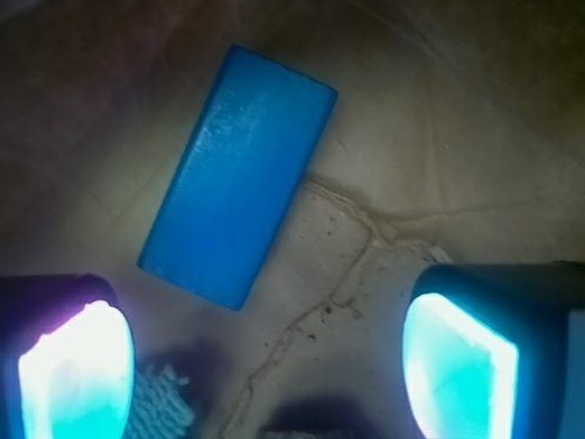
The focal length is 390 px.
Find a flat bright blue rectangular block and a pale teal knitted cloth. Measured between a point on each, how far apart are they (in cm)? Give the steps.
Flat bright blue rectangular block: at (239, 175), depth ≈ 9.5 cm
Pale teal knitted cloth: at (161, 403), depth ≈ 10.4 cm
Difference across the image ≈ 6.8 cm
Depth difference = 10.4 − 9.5 = 0.9 cm
Total distance = √(difference across the image² + depth difference²) = √(6.8² + 0.9²) = 6.9 cm
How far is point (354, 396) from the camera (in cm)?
10.6
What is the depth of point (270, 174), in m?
0.095
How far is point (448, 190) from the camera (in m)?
0.113
